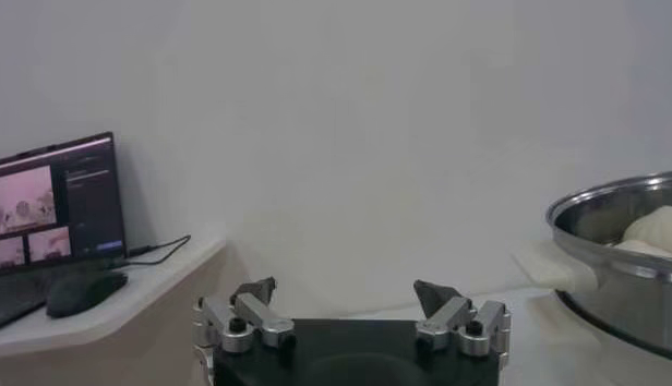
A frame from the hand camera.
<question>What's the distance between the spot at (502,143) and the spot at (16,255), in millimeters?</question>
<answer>951 mm.</answer>
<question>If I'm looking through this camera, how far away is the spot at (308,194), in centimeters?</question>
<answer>68.2 cm.</answer>
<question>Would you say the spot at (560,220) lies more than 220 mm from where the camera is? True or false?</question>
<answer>True.</answer>
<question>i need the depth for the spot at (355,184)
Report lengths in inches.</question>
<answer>26.4 in.</answer>
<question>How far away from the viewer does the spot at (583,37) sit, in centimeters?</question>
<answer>59.4 cm.</answer>
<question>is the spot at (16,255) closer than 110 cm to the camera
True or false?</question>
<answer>True.</answer>
